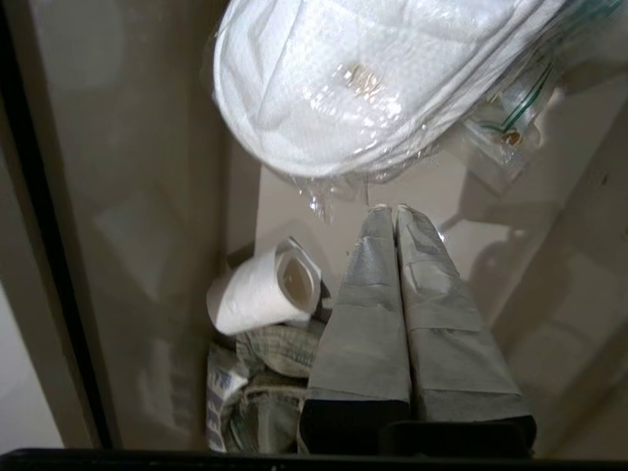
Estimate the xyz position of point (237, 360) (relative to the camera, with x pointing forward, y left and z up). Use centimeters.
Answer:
(49.3, 8.6, -14.3)

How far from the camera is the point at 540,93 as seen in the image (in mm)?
237

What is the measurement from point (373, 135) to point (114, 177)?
134 millimetres

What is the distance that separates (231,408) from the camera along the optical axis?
469 mm

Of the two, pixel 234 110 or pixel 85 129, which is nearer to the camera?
pixel 85 129

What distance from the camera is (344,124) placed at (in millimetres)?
221

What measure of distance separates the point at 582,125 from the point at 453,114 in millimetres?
113

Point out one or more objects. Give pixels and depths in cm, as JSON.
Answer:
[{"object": "garment", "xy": [277, 353], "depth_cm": 40.7}]

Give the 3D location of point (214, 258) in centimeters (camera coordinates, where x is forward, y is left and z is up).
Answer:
(41.9, 9.4, -2.2)

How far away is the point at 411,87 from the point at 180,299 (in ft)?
0.857

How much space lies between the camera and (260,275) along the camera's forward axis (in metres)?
0.381

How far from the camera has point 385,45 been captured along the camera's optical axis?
0.185m

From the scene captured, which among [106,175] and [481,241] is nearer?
[106,175]

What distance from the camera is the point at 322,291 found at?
42.2 cm

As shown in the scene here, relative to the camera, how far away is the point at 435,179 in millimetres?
306

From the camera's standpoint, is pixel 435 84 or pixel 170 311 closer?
pixel 435 84

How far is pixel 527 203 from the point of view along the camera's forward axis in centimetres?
28.8
